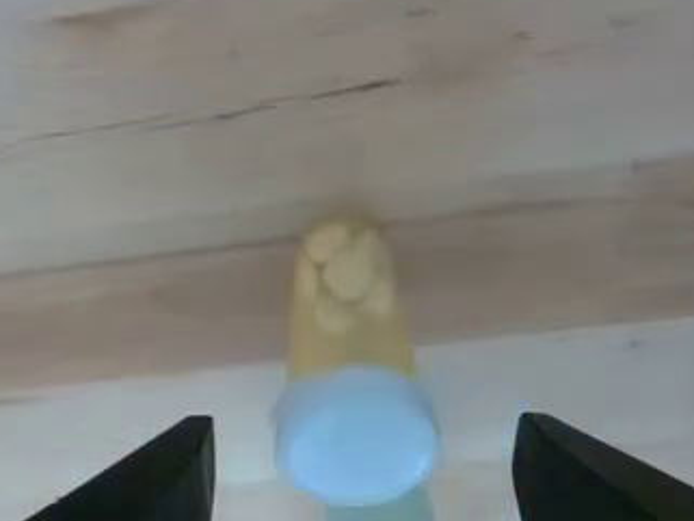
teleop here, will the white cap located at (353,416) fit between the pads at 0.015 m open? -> no
